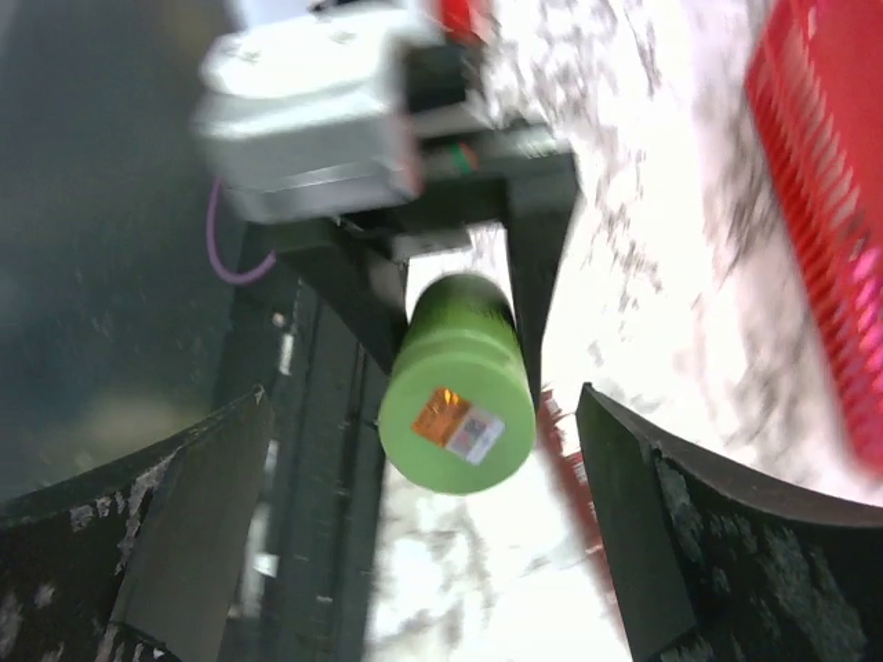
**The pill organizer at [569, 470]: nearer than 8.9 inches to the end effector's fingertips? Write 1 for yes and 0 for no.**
0

